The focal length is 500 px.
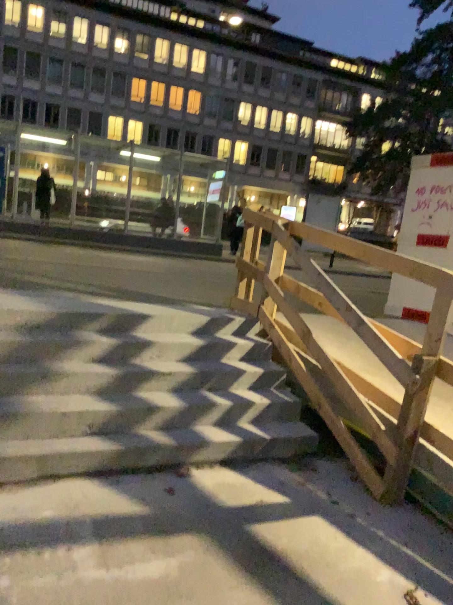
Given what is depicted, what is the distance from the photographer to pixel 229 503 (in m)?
3.09

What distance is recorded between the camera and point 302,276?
418 cm

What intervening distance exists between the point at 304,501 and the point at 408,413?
0.87 meters

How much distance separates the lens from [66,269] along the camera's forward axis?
4.71 meters

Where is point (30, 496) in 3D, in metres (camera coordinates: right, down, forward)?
(-1.11, 1.14, 2.84)

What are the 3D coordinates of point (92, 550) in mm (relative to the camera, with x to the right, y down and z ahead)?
(-671, 1277, 2508)

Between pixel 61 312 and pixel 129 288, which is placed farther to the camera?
pixel 129 288

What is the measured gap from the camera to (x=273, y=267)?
472 cm

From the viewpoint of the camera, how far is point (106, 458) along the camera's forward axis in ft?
10.5

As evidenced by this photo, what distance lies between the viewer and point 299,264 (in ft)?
13.9

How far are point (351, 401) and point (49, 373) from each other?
223 centimetres

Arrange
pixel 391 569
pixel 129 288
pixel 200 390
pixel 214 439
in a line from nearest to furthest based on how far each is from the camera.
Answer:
pixel 391 569 → pixel 214 439 → pixel 200 390 → pixel 129 288

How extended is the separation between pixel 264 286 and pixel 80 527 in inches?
107

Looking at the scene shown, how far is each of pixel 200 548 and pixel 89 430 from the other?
1.14 metres

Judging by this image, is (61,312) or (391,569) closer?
(391,569)

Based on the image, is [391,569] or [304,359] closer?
[391,569]

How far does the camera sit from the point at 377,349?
10.8ft

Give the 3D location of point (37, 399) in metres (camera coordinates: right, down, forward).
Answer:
(-1.29, 0.71, 3.44)

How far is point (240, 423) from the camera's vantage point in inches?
149

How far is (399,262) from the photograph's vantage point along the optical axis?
341cm

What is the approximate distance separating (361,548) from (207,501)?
36.5 inches

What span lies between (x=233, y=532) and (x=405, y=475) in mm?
1210

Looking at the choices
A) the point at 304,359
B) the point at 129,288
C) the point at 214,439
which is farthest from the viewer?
the point at 129,288
